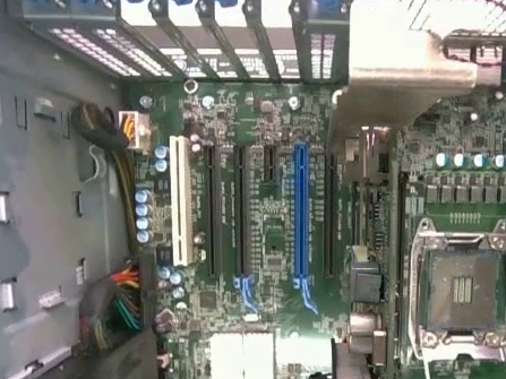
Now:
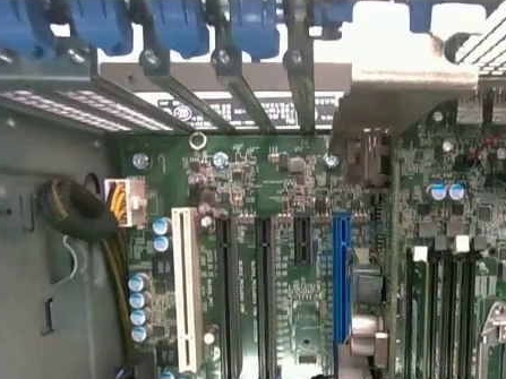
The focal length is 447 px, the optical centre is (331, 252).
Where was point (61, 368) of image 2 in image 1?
[86, 246]
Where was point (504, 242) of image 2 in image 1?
[430, 171]
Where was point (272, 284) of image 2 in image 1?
[246, 200]
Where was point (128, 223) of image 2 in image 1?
[136, 145]
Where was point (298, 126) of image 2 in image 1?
[268, 76]
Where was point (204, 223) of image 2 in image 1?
[194, 149]
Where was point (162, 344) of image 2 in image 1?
[160, 246]
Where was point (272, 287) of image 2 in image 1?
[246, 202]
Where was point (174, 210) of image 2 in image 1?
[172, 138]
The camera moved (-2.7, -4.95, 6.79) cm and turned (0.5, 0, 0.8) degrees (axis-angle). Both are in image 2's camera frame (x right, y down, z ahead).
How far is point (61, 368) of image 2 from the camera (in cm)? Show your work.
Match in image 1: (86, 246)
Lens distortion: small
With the camera's turn undone = (86, 246) rotated by (-0.5, 0, -0.8) degrees = (86, 253)
Parallax in y = 253 − 368 = -115 px
Pixels from centre = 253 − 252 = 1 px
Depth = (focal length × move down − pixels from centre × move ahead) / parallax = (447 × (-4.95) − 1 × 6.79) / (-115) = (-2212.65 − 6.79) / (-115) = -2219.44 / (-115) = 19.3 cm
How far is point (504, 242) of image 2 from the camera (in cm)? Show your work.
Match in image 1: (430, 171)
Lens distortion: small
With the camera's turn undone = (430, 171) rotated by (-0.5, 0, -0.8) degrees = (429, 174)
Parallax in x = 429 − 504 = -75 px
Pixels from centre = 429 − 331 = 98 px
Depth = (focal length × move right − pixels from centre × move ahead) / parallax = (447 × (-2.7) − 98 × 6.79) / (-75) = (-1206.9 − 665.42) / (-75) = -1872.32 / (-75) = 25.0 cm
